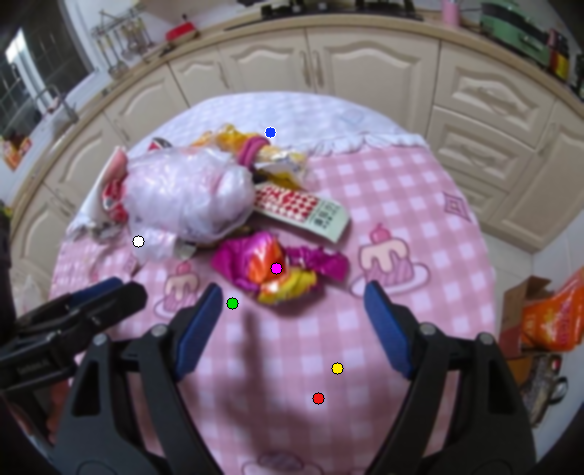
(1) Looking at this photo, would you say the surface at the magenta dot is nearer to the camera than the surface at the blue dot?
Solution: Yep.
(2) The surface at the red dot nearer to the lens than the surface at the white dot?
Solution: Yep.
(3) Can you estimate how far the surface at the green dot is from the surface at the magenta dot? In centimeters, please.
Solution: 5.2 centimeters.
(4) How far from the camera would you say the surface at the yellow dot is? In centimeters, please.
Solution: 11.0 centimeters.
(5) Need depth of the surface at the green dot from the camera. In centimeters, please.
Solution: 14.4 centimeters.
